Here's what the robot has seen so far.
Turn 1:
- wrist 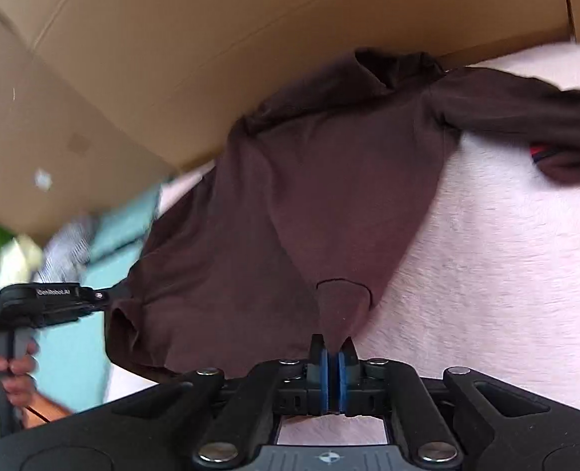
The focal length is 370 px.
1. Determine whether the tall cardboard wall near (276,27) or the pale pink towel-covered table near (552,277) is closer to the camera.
the pale pink towel-covered table
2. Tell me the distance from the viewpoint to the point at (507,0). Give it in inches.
11.5 inches
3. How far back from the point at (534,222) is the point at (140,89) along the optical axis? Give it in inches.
10.0 inches
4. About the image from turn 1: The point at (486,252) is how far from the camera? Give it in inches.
9.9 inches
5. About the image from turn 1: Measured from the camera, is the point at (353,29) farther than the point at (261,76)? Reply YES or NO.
NO
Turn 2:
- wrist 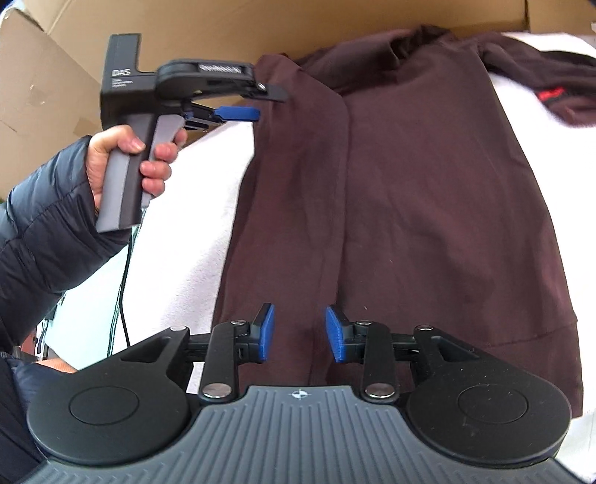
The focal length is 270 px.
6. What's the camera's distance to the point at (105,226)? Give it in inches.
7.7 inches
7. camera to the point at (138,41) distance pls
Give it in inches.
6.3 inches
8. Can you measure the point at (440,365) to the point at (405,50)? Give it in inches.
12.3 inches
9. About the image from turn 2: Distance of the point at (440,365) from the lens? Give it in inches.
2.6 inches
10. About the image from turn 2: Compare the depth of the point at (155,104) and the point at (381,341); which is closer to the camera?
the point at (381,341)
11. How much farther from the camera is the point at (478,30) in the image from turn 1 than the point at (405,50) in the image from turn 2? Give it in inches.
4.3 inches
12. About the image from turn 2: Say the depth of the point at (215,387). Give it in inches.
2.3 inches
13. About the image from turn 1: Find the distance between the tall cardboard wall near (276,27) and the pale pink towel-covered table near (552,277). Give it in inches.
14.7 inches
